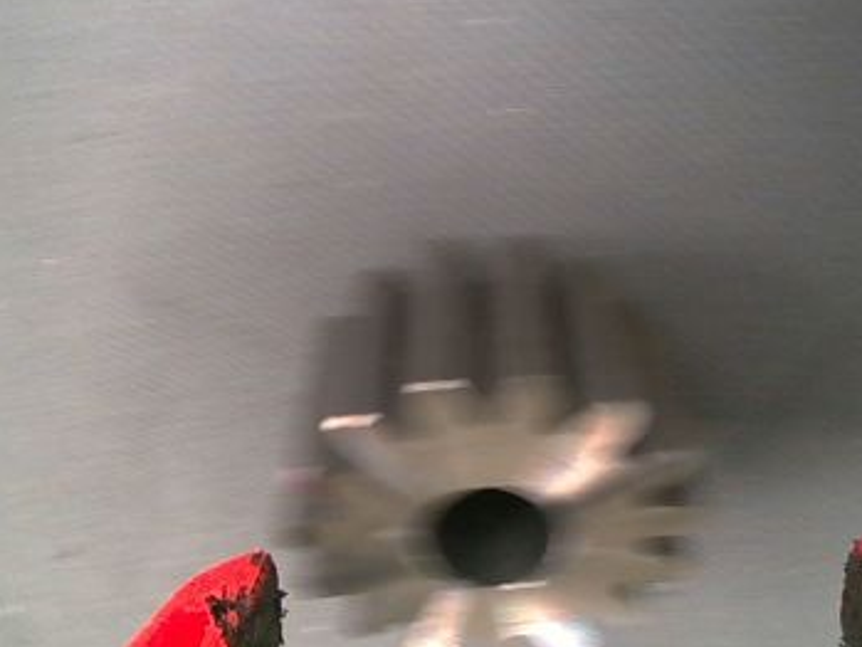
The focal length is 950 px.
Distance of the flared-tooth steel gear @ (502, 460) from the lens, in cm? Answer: 8.9cm
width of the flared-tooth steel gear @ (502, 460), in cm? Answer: 3.7cm
